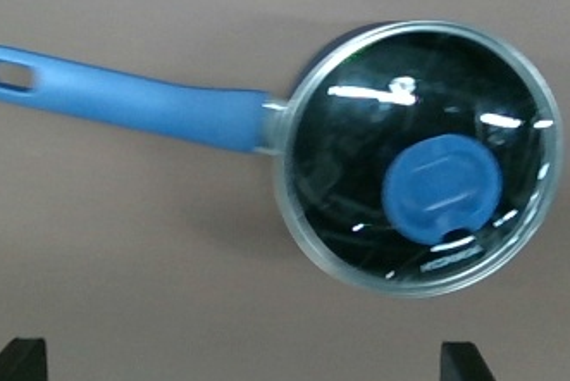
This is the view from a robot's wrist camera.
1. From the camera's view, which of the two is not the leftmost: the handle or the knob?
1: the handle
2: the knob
2: the knob
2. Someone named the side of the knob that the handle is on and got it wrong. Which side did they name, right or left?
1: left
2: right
2: right
